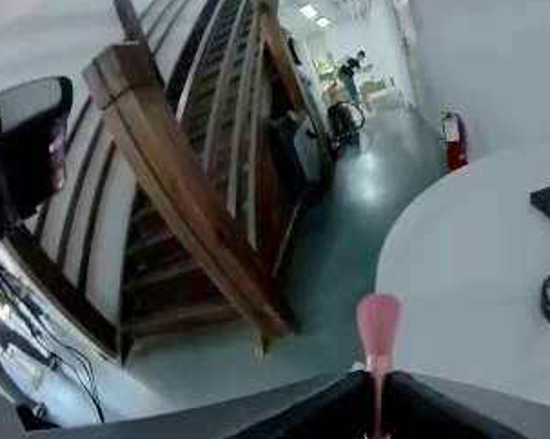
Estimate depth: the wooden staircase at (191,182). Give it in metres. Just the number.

0.95

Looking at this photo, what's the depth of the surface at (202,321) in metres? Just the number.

1.56

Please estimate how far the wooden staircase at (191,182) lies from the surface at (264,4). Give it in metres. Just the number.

2.28

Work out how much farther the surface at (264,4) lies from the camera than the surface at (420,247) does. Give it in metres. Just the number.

2.02

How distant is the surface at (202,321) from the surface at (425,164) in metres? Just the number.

2.02

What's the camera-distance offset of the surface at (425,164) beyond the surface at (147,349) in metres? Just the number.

0.31

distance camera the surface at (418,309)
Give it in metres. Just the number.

0.21

